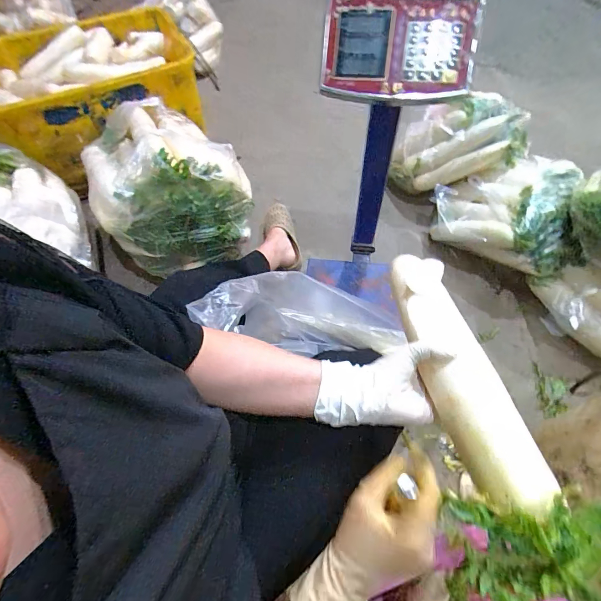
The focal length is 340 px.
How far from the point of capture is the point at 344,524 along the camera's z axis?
0.31 m

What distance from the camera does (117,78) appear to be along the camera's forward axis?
1.02 meters

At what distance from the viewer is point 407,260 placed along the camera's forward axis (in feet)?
1.74

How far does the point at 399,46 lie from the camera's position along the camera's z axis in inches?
20.83

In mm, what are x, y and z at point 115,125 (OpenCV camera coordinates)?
(-481, -455, 892)

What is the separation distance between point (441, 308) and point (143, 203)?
65.3 centimetres

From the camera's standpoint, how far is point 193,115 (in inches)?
39.95

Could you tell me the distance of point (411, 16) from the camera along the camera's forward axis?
0.52m

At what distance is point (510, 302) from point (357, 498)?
2.991 feet

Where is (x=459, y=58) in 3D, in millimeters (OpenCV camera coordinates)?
(245, -373, 528)

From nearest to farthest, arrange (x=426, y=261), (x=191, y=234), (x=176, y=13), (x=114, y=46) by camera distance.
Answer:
(x=426, y=261) < (x=191, y=234) < (x=114, y=46) < (x=176, y=13)

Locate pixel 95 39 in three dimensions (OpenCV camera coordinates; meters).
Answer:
(-0.633, -0.808, 1.060)

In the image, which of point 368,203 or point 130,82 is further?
point 130,82

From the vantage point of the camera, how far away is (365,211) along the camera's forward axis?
3.041ft

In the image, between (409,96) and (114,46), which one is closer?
(409,96)

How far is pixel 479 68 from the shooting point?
164.2 cm

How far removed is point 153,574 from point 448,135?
1.17 meters

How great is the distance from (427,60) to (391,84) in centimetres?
6.8

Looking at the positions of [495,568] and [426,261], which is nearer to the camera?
[495,568]

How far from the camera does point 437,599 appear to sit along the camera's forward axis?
1.645 feet

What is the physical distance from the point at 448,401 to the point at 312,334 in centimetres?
32.1

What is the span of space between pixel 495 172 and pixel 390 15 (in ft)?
2.21

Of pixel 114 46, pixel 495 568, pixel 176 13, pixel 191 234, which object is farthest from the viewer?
pixel 176 13
